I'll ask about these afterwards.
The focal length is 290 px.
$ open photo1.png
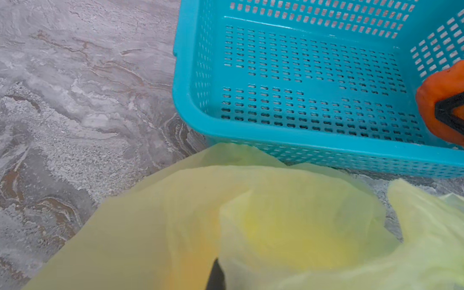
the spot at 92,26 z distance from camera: 33.9 cm
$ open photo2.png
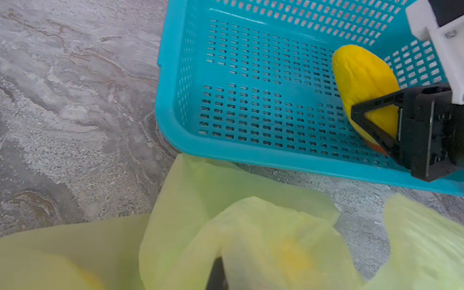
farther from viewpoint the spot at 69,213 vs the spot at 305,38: the spot at 305,38
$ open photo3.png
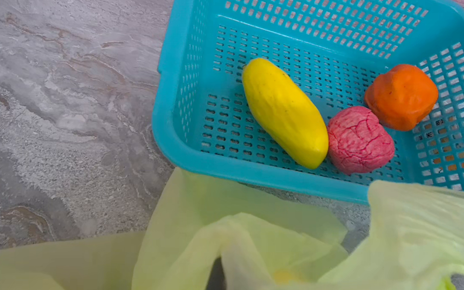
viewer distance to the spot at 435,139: 34.9 cm
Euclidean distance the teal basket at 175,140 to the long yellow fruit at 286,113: 13.9 cm
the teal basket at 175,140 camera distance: 18.6 cm
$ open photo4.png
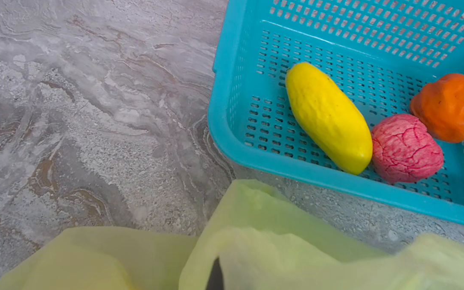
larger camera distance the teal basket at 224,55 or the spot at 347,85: the spot at 347,85
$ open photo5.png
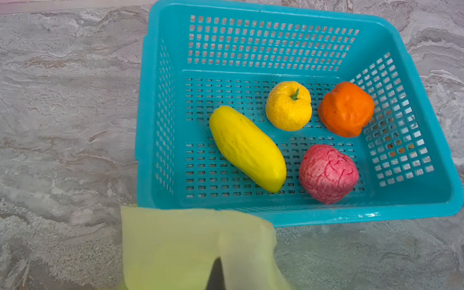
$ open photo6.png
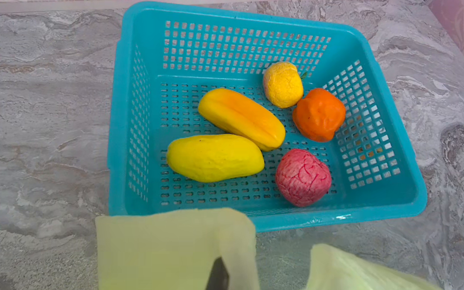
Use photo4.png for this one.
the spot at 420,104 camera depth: 34.1 cm
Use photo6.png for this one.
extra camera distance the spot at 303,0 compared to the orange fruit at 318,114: 18.0 cm
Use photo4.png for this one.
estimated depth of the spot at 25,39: 29.7 cm
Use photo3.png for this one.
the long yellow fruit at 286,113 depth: 28.7 cm
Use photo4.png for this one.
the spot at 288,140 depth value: 32.4 cm
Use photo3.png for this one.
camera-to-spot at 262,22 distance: 37.3 cm
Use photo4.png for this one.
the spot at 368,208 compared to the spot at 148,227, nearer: the spot at 148,227
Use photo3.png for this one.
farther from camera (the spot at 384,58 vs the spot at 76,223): the spot at 384,58
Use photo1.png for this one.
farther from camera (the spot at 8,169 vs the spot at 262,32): the spot at 262,32
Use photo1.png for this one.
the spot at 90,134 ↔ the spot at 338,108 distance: 28.3 cm
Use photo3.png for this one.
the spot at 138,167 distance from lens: 27.8 cm
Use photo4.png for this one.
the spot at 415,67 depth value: 40.4 cm
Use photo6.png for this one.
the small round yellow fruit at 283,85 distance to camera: 41.3 cm
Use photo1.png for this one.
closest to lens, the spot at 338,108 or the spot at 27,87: the spot at 27,87
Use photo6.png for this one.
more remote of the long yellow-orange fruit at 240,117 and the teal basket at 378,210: the long yellow-orange fruit
